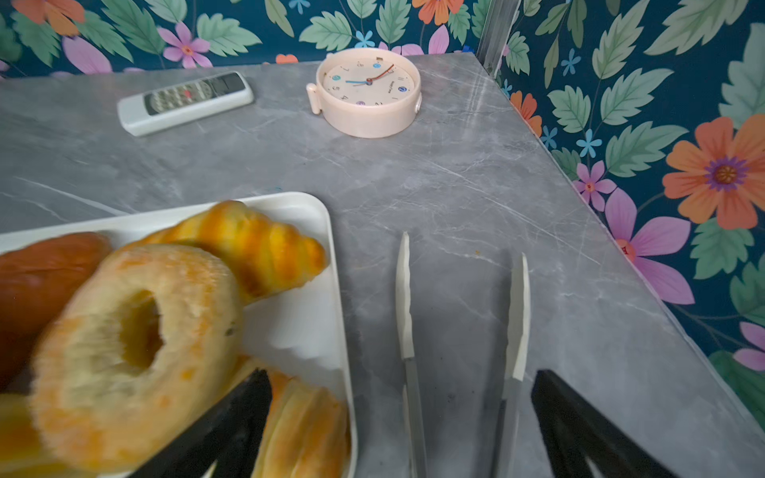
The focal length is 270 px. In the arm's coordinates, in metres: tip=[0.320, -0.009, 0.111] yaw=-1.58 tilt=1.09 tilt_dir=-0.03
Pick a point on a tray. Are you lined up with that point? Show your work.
Tray: pixel (297, 323)
Where the gripper would land, going straight down: (393, 408)
Offset right in the image ≈ -0.070 m
Offset up in the image ≈ 0.051 m
Image right, in the arm's axes = (cos(yaw), sin(yaw)) = (cos(-1.58), sin(-1.58)) = (-0.009, -1.000)
Image up, in the arm's axes = (-sin(yaw), cos(yaw)) = (1.000, -0.009)
Move = offset right × image right + offset up × image up = -0.070 × (-0.009, -1.000) + 0.051 × (1.000, -0.009) = (0.052, 0.070) m
Goal = tip + move = (0.320, -0.009) + (0.052, 0.070) = (0.372, 0.061) m
Length of the move = √(0.052² + 0.070²) = 0.087 m
Lined up (within 0.02 m)? 0.087 ≥ 0.02, so no
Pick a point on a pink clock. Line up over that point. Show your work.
Pink clock: pixel (368, 89)
Where the gripper would land, going straight down: (393, 408)
Offset right in the image ≈ -0.031 m
Offset up in the image ≈ 0.297 m
Image right, in the arm's axes = (cos(yaw), sin(yaw)) = (cos(-1.58), sin(-1.58)) = (-0.009, -1.000)
Image up, in the arm's axes = (-sin(yaw), cos(yaw)) = (1.000, -0.009)
Move = offset right × image right + offset up × image up = -0.031 × (-0.009, -1.000) + 0.297 × (1.000, -0.009) = (0.297, 0.028) m
Goal = tip + move = (0.320, -0.009) + (0.297, 0.028) = (0.617, 0.019) m
Length of the move = √(0.297² + 0.028²) = 0.298 m
Already lined up (within 0.02 m)? 0.298 ≥ 0.02, so no
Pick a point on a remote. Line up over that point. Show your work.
Remote: pixel (186, 101)
Where the gripper would land, going straight down: (393, 408)
Offset right in the image ≈ -0.238 m
Offset up in the image ≈ 0.279 m
Image right, in the arm's axes = (cos(yaw), sin(yaw)) = (cos(-1.58), sin(-1.58)) = (-0.009, -1.000)
Image up, in the arm's axes = (-sin(yaw), cos(yaw)) = (1.000, -0.009)
Move = offset right × image right + offset up × image up = -0.238 × (-0.009, -1.000) + 0.279 × (1.000, -0.009) = (0.281, 0.235) m
Goal = tip + move = (0.320, -0.009) + (0.281, 0.235) = (0.601, 0.226) m
Length of the move = √(0.281² + 0.235²) = 0.366 m
Already lined up (within 0.02 m)? 0.366 ≥ 0.02, so no
